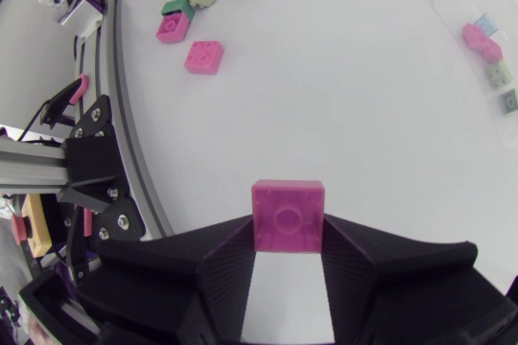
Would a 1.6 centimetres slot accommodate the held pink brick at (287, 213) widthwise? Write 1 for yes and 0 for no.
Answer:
0
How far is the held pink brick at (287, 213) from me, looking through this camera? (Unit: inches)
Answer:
The held pink brick at (287, 213) sits about 3.6 inches away.
